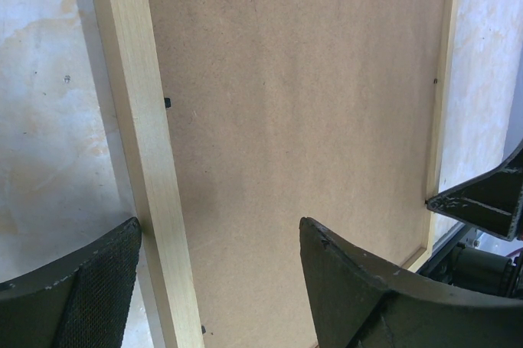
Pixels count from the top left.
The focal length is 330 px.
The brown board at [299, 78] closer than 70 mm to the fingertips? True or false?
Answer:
false
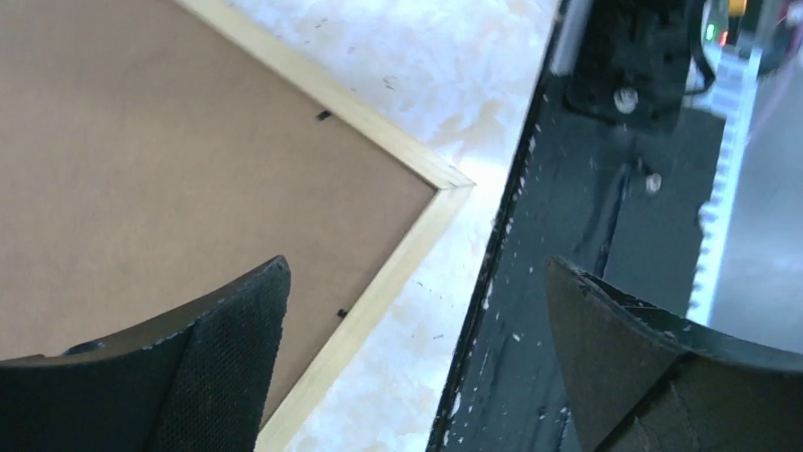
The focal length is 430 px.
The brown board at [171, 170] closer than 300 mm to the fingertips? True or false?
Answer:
true
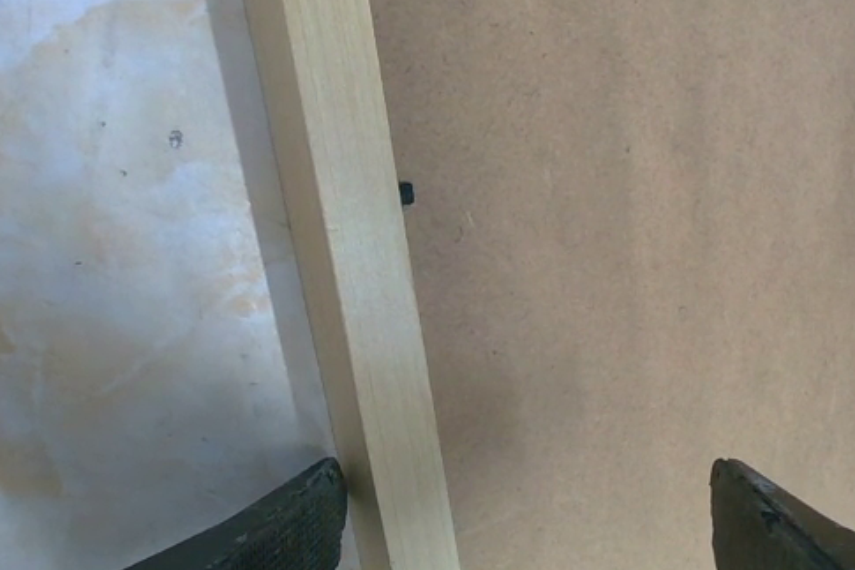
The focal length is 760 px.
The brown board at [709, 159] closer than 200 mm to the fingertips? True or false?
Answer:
true
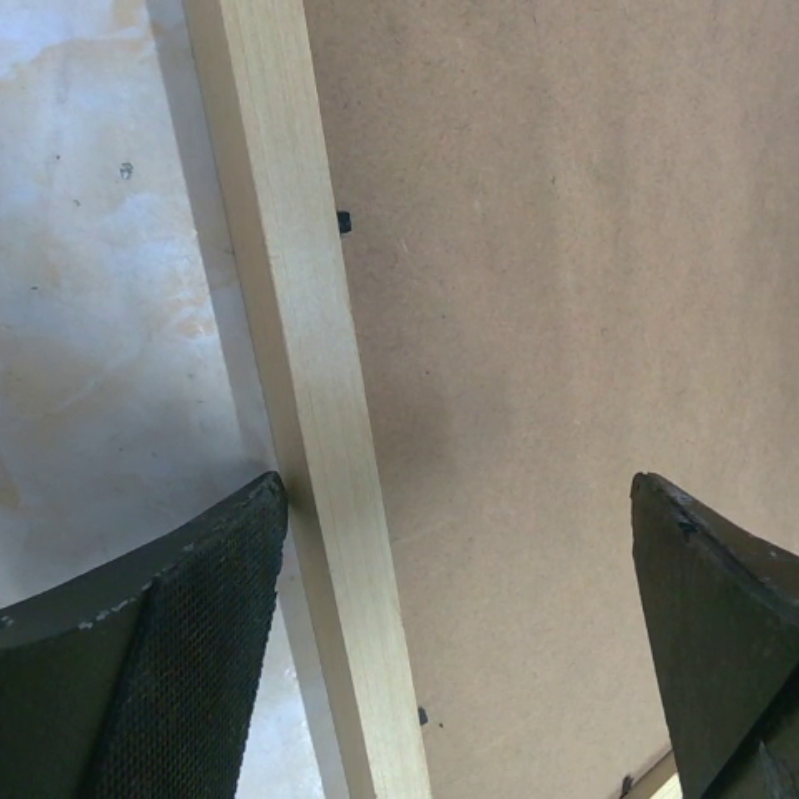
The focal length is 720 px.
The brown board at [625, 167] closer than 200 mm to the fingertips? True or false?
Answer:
true
